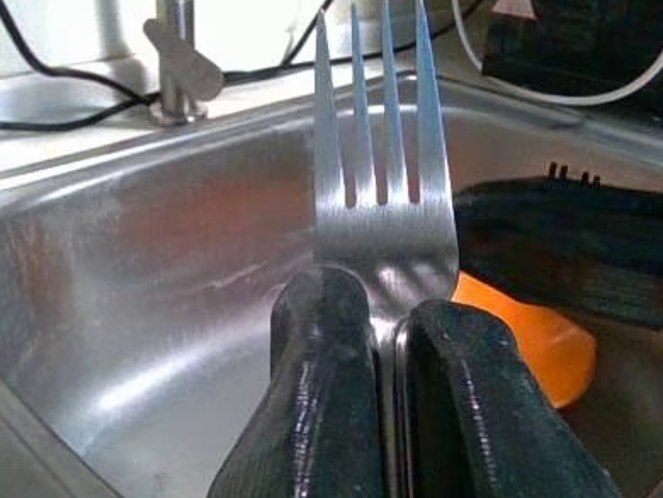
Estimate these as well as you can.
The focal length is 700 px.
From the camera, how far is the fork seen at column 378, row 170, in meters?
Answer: 0.131 meters
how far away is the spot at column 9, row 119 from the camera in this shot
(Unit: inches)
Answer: 19.2 inches
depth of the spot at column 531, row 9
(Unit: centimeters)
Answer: 63.9 centimeters
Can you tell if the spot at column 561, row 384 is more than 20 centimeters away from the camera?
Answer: yes
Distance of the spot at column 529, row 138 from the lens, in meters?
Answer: 0.597 meters
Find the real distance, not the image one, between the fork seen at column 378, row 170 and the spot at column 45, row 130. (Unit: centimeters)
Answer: 43.2 centimeters
